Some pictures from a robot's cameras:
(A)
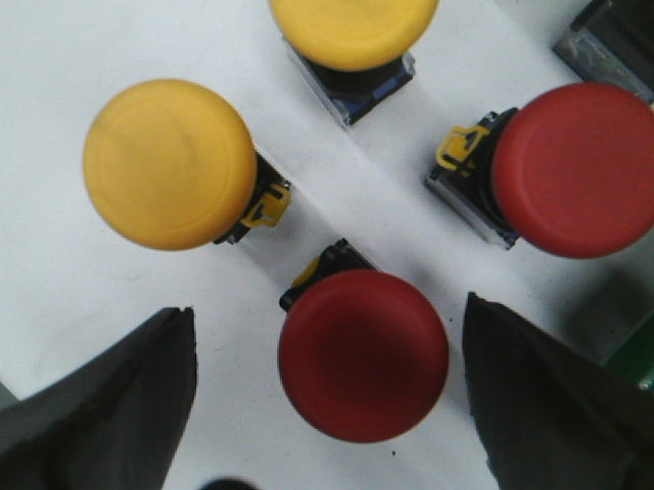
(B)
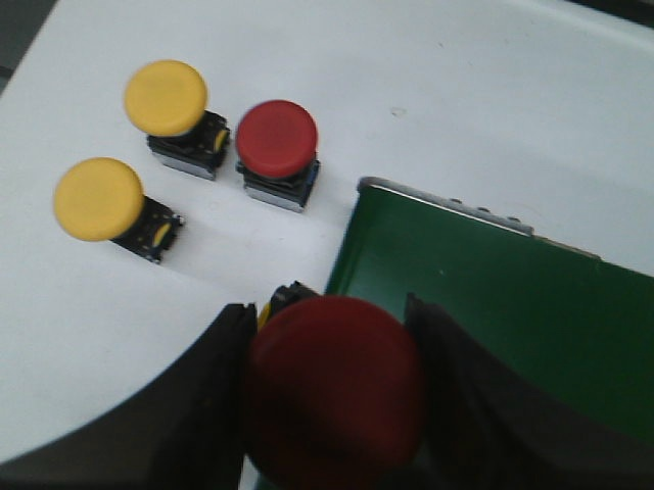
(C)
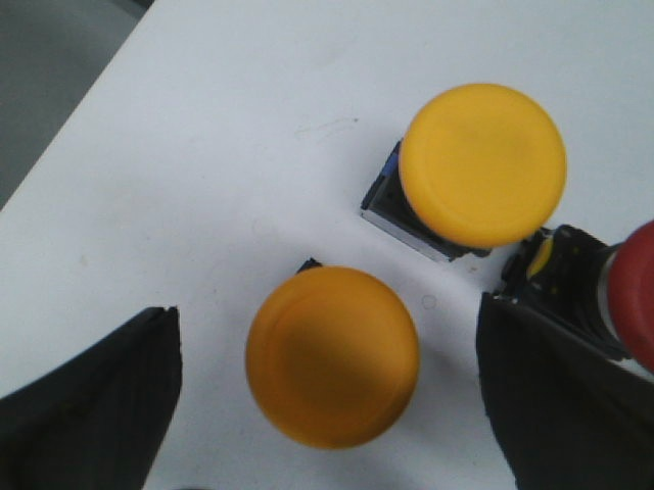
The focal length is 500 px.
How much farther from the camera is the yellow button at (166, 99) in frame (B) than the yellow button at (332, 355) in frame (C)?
12.5 centimetres
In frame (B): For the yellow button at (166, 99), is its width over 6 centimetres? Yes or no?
no
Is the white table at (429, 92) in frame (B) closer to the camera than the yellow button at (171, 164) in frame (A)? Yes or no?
no
